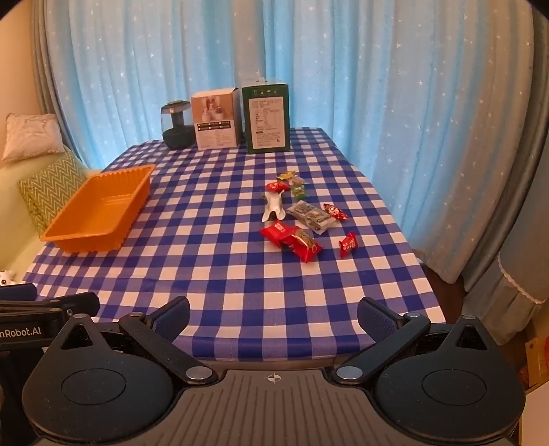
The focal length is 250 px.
**Question:** What depth would a depth sensor at the camera report for the point at x=225, y=73?
**Answer:** About 0.931 m

**Question:** Please compare the point at x=219, y=143 and the point at x=87, y=85 and say which is nearer to the camera.
**Answer:** The point at x=219, y=143

**Question:** The point at x=219, y=143 is how far from the point at x=242, y=83?
**Answer:** About 0.270 m

**Question:** Measure the straight-line distance from the point at x=227, y=53 to the point at x=299, y=56.
**Answer:** About 0.329 m

**Question:** Looking at this photo, what's the depth of the point at x=299, y=56?
**Answer:** About 0.766 m

